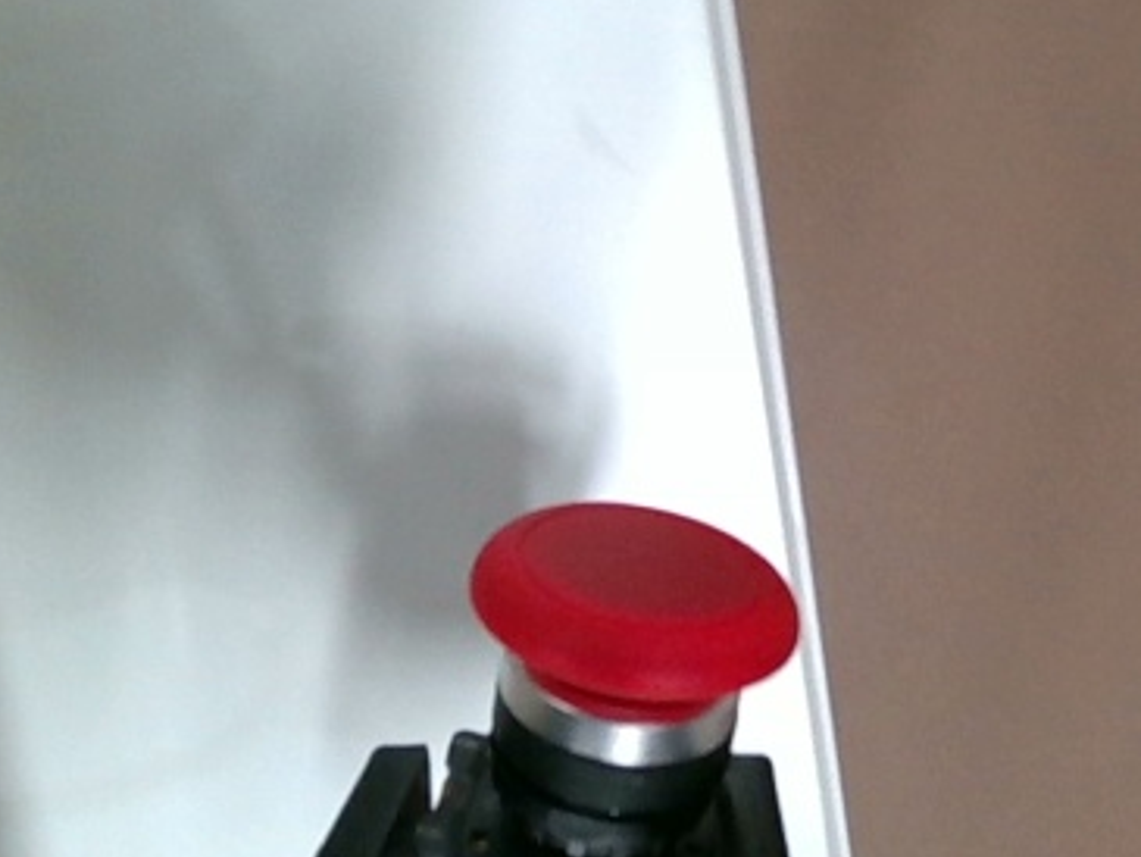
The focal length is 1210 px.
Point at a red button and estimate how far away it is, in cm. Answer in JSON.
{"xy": [639, 614], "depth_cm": 13.6}
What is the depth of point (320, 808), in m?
0.233
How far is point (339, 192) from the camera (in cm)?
22.5
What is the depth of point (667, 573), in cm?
14.4
